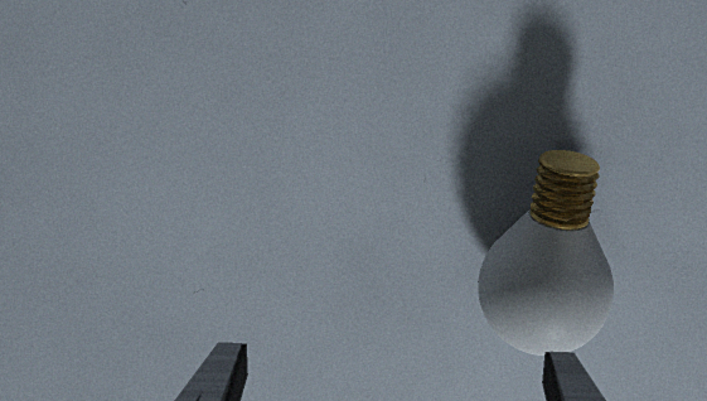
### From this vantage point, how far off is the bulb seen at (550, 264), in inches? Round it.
8 in

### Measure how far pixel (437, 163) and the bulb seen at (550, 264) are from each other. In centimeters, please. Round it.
4 cm

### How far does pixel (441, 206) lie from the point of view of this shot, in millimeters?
233 mm

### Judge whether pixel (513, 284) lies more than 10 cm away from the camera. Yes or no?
yes

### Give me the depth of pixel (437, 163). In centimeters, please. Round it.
23 cm

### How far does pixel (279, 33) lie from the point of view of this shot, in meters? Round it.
0.22 m

